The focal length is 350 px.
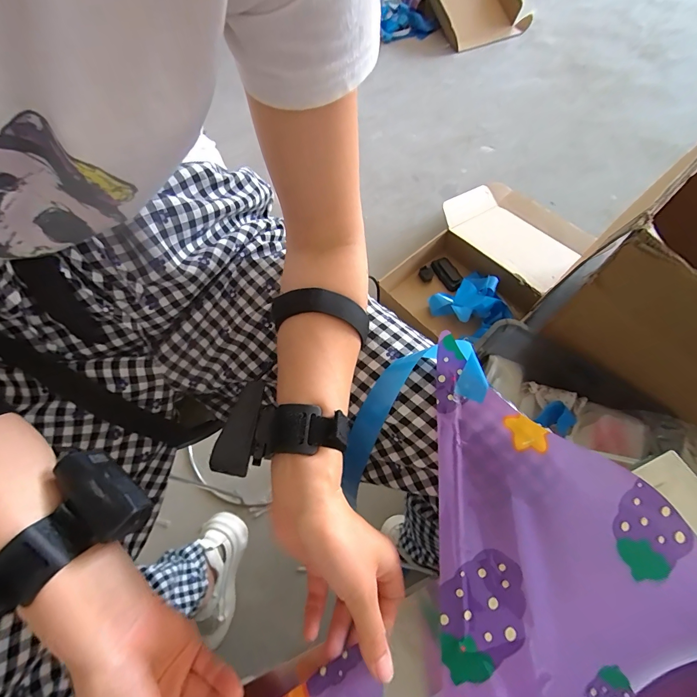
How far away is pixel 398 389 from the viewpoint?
0.297 meters

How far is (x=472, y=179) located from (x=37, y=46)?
1210 millimetres

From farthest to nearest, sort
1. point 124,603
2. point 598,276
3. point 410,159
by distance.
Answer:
point 410,159 > point 598,276 > point 124,603

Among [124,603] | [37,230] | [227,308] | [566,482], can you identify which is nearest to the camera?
[37,230]

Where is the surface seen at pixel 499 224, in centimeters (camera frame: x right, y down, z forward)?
(45.2, -37.4, 106.3)

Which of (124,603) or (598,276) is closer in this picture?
(124,603)

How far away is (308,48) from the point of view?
0.565 feet

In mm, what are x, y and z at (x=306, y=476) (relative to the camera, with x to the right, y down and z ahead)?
(-28, 86, 237)

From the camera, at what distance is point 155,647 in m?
0.239

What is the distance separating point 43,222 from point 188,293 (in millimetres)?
121

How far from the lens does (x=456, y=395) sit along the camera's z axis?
28.4 cm

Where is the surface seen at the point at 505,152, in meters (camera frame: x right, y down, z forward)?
(0.526, -0.657, 1.189)

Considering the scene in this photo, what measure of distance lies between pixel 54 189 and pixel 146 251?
9.2 cm

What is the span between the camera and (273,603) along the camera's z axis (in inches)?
27.41

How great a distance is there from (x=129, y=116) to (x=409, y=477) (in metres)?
0.304

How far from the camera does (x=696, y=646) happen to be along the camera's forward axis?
269 millimetres

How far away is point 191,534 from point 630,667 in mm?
714

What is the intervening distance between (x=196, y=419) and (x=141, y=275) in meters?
0.195

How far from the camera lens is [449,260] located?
3.212 feet

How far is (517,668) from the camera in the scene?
24.6 cm

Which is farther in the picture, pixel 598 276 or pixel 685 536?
pixel 598 276

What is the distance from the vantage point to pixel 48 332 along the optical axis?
310 mm

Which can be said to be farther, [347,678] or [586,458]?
[586,458]
